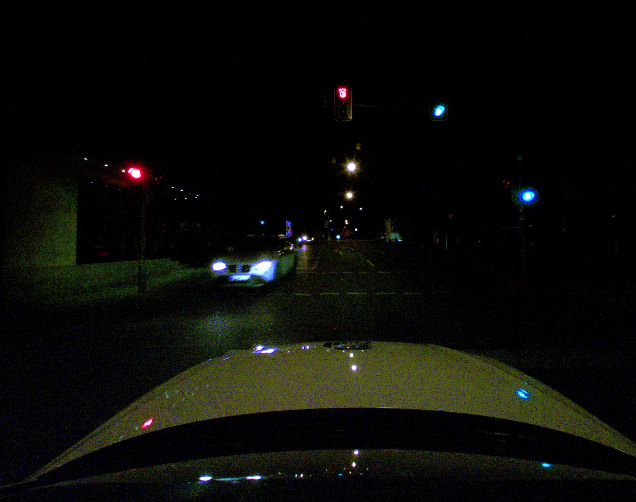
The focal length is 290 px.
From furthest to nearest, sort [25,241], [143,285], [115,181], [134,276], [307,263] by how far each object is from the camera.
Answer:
[307,263] > [134,276] > [115,181] > [143,285] > [25,241]

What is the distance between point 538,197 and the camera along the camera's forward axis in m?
27.1

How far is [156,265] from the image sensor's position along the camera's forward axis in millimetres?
10987

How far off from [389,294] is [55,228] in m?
8.01

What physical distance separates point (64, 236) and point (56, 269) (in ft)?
2.56

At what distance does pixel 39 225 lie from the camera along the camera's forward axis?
7.00 m

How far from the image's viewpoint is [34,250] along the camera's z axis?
22.7 feet

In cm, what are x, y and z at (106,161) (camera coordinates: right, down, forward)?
(-489, -207, 716)

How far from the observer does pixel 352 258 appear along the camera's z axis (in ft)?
58.0

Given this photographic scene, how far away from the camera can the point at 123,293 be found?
793 cm

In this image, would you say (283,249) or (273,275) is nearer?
(273,275)

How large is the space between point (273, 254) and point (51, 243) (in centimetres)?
505

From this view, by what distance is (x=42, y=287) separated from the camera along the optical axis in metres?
7.15

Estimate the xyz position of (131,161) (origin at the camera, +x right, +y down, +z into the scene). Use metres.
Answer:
(-5.84, -2.81, 9.62)

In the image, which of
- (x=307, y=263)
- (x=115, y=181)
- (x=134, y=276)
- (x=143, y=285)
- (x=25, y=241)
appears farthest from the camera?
(x=307, y=263)

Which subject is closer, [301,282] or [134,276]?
[301,282]

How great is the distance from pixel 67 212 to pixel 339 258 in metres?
12.0

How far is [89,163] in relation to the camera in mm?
7400

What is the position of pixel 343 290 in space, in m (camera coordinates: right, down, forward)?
(0.70, 1.04, 7.91)

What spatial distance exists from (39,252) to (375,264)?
37.3 feet

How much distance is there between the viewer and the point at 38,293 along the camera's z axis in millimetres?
7055

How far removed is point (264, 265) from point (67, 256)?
15.1 feet

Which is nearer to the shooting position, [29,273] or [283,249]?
[29,273]
